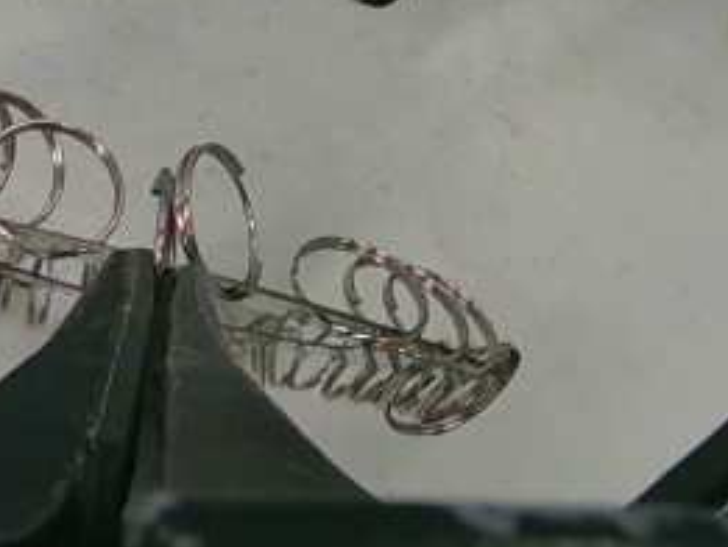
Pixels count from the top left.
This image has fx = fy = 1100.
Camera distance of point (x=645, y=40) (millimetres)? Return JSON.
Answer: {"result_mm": 425}
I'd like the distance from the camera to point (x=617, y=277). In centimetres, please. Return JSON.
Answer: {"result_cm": 40.6}
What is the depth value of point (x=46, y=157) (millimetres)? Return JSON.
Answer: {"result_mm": 361}
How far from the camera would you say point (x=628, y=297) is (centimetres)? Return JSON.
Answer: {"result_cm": 40.6}
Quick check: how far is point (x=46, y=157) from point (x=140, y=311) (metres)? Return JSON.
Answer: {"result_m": 0.260}
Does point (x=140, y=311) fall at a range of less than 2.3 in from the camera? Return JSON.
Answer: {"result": false}
